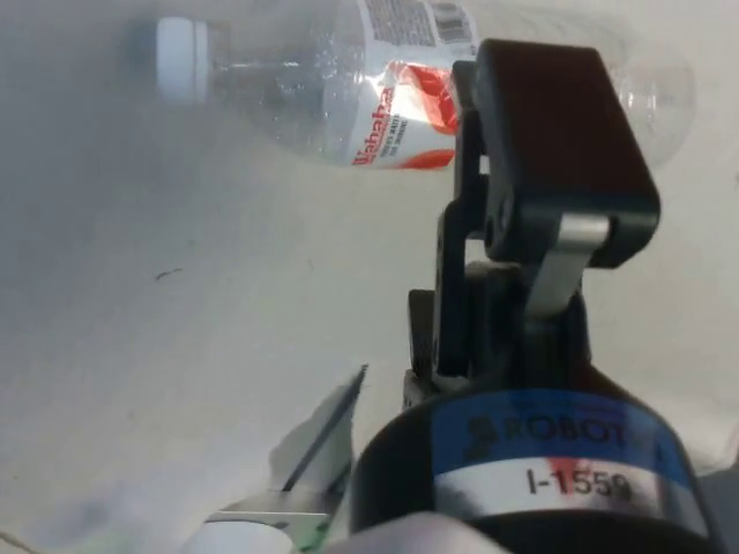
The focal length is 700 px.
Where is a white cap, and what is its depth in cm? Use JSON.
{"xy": [183, 52], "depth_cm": 25.8}
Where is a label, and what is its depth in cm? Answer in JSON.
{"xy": [407, 114], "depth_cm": 27.2}
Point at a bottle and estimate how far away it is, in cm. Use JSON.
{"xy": [342, 80], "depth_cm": 26.1}
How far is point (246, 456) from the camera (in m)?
0.525
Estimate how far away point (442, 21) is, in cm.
27.7
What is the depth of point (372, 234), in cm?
39.8
